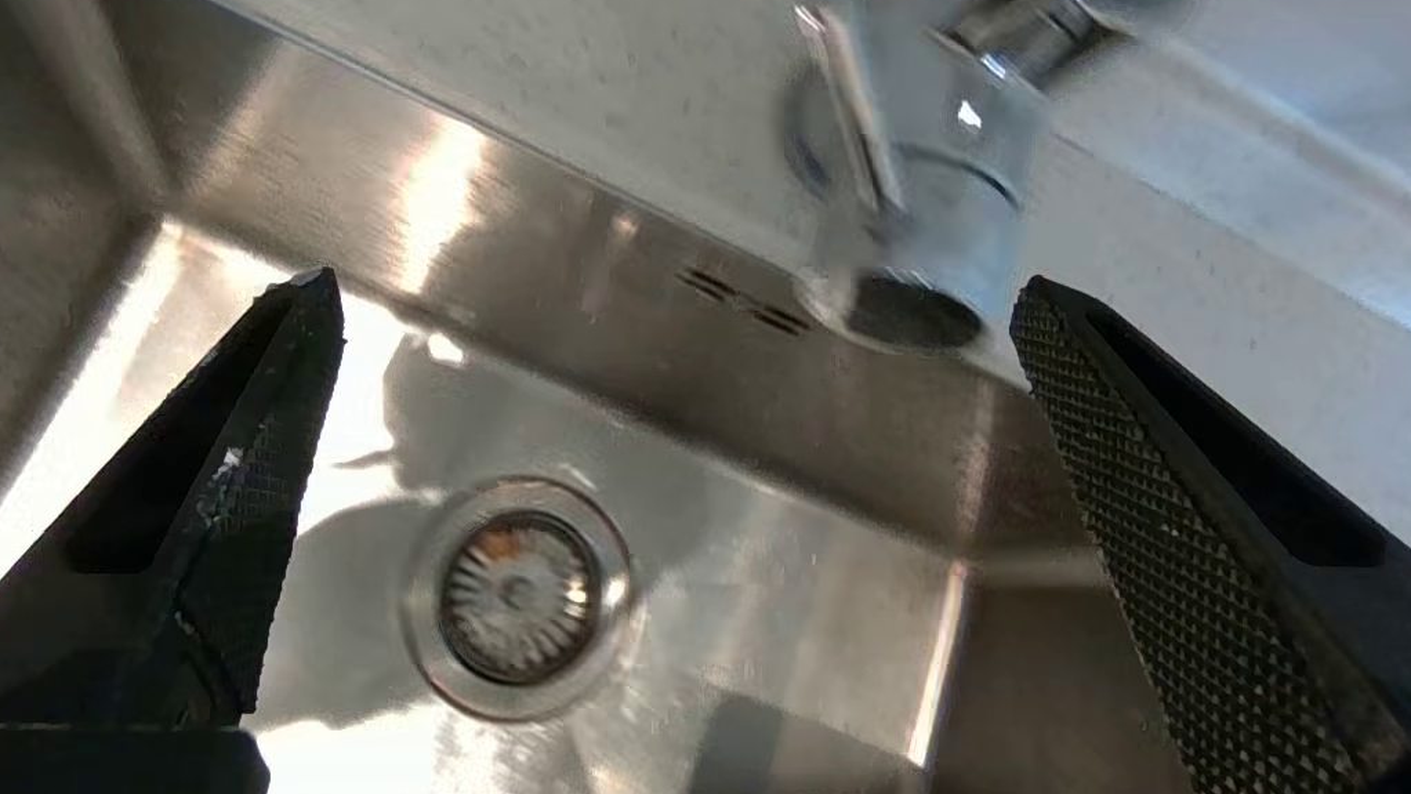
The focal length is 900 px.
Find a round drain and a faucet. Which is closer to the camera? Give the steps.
Round drain: pixel (518, 599), depth ≈ 45.2 cm
Faucet: pixel (922, 102), depth ≈ 21.0 cm
Depths: 21.0 < 45.2
Answer: faucet
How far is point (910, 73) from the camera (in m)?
0.213
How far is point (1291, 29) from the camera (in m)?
0.285
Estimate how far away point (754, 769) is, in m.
0.464
